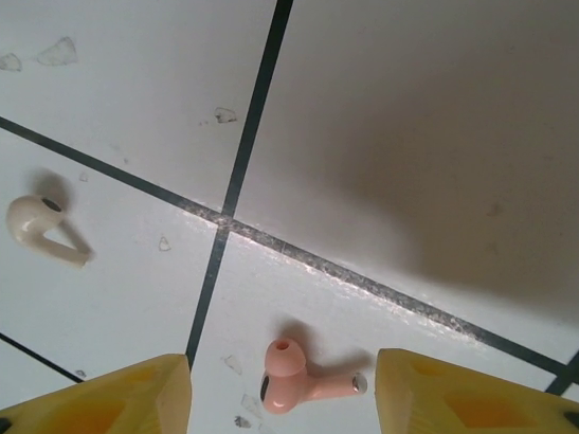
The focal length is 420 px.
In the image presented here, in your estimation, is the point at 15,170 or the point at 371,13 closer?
the point at 371,13

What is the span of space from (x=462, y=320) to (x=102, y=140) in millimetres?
117

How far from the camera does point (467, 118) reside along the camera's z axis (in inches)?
3.77

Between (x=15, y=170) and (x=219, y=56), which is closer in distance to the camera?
(x=219, y=56)

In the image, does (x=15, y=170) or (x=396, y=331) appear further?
(x=15, y=170)

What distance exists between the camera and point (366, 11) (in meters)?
0.10

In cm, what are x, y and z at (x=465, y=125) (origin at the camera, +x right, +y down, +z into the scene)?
(4.0, -2.1, 9.7)

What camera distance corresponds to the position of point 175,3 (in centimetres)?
10.7

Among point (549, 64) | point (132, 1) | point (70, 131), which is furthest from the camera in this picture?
point (70, 131)

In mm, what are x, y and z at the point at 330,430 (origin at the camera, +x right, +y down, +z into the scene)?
(14, 71, 139)

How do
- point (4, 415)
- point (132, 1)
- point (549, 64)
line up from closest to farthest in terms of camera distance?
point (4, 415)
point (549, 64)
point (132, 1)

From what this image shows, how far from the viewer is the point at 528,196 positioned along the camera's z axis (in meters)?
0.10

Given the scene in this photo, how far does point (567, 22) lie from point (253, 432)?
5.95 inches

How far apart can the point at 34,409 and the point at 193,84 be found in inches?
3.29

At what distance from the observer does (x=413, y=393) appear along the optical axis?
0.229 ft

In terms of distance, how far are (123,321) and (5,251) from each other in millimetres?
57

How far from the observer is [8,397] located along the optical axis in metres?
0.20

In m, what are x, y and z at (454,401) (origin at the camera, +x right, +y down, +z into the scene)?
(0.027, 0.030, 0.070)

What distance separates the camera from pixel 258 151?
0.372 ft

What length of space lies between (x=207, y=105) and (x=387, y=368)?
7.9 centimetres

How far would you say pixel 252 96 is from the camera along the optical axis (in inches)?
4.29

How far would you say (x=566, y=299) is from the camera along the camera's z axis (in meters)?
0.10

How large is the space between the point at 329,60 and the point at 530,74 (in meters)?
0.04
